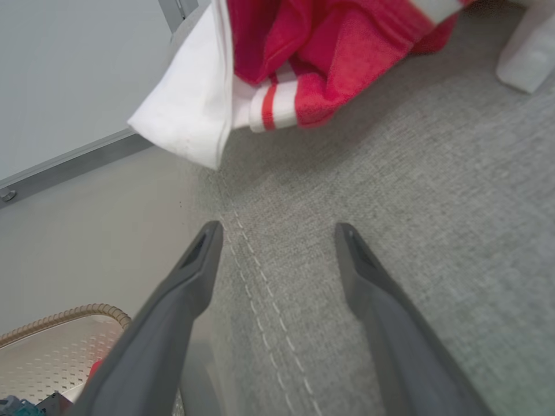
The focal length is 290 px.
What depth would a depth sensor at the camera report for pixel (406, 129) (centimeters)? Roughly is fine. Maybe 10 cm.
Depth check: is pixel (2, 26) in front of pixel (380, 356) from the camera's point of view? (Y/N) N.
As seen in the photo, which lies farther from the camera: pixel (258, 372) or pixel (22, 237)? Pixel (22, 237) is the more distant one.
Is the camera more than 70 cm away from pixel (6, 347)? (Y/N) N.
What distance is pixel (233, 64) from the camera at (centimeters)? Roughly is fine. 9 cm from the camera.
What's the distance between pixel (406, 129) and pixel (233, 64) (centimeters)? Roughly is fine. Roughly 6 cm in a straight line.
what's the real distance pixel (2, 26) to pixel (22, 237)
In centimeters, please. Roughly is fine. It comes to 44 cm.
